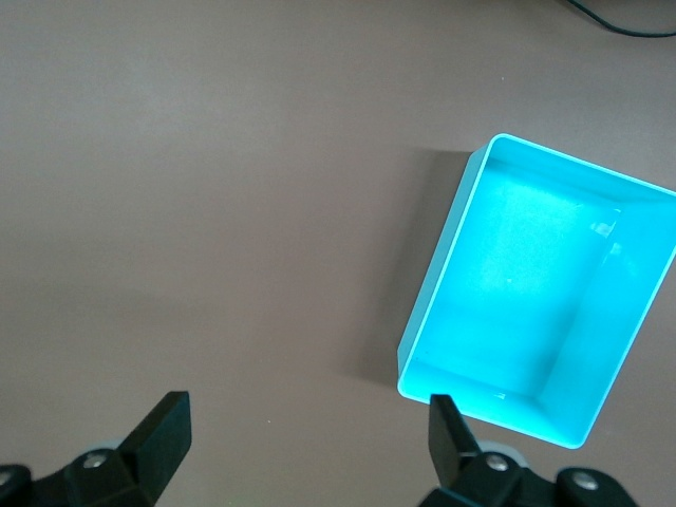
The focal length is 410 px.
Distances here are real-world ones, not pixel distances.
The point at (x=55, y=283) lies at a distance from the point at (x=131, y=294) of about 11 centimetres.
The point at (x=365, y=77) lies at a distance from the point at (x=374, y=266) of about 25 centimetres.
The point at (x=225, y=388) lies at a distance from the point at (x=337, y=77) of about 46 centimetres.
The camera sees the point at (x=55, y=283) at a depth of 58 centimetres.
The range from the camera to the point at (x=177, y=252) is 57 centimetres.
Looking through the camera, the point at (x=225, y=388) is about 60 centimetres away.
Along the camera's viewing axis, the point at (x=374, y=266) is 56 centimetres out.
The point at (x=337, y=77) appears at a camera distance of 52 centimetres.
